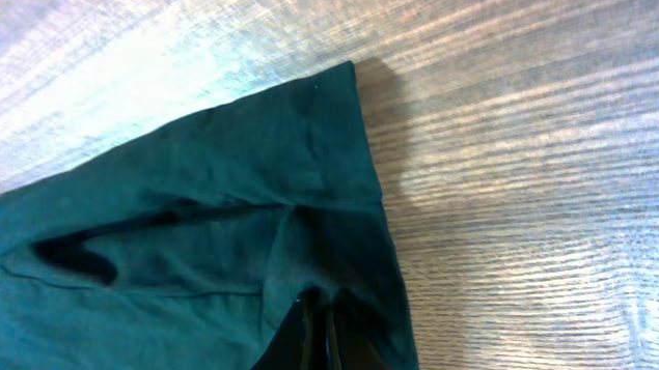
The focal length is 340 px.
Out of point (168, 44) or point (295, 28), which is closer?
point (295, 28)

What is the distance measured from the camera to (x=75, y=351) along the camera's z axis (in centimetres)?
19.5

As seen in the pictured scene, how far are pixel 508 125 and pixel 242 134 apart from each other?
0.086m

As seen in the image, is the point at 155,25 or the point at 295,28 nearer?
the point at 295,28

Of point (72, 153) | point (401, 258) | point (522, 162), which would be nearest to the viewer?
point (522, 162)

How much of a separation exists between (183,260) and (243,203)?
4.1 centimetres

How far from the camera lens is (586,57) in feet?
0.288

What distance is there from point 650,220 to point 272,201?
0.112m

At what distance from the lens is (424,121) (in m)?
0.106

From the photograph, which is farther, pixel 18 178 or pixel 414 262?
pixel 18 178

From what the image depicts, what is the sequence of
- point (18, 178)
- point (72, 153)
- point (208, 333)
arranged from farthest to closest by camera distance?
point (18, 178)
point (72, 153)
point (208, 333)

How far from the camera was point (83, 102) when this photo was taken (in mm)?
162

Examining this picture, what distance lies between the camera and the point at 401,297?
4.51 inches

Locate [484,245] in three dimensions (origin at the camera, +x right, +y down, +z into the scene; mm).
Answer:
(49, 19, 107)

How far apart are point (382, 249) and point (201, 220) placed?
0.075 m

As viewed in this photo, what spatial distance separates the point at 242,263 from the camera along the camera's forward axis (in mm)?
133

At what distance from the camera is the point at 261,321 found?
0.133 metres

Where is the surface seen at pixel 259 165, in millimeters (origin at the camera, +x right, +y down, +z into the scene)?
(-24, -7, 118)

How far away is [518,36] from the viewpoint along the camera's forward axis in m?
0.092

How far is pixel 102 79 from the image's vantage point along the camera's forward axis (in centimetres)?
15.4

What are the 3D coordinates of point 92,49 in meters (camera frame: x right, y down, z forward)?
(-0.109, -0.063, 0.152)

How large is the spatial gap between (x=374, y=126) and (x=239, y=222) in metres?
0.063

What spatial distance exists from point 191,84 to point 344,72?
2.67 inches
